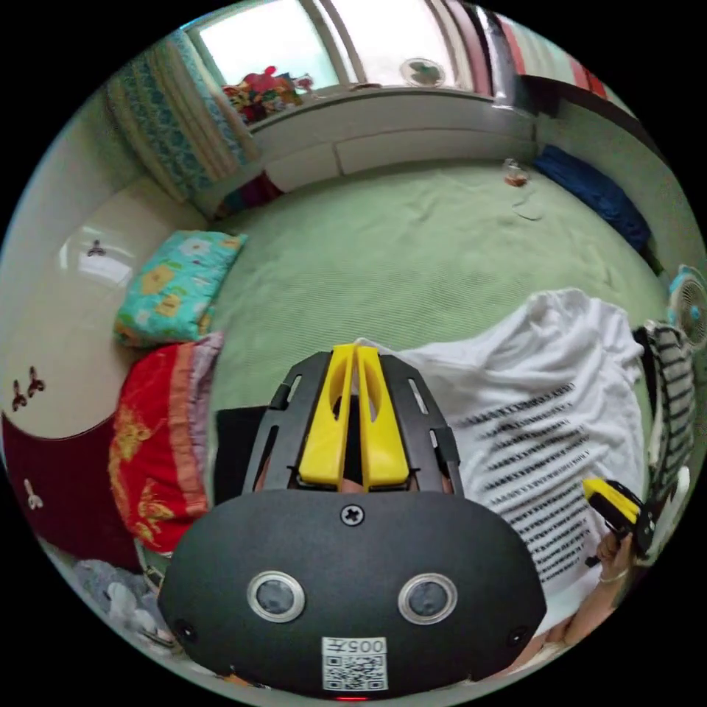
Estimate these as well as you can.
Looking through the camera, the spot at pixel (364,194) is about 0.620 meters away.
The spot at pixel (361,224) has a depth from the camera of 0.516 meters.
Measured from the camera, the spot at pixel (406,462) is 0.067 meters away.
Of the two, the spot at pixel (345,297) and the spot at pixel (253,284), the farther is the spot at pixel (253,284).
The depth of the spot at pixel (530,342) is 0.254 meters.
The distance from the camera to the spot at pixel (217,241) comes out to 0.570 meters.
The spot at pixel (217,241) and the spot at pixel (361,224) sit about 0.522 meters from each other.
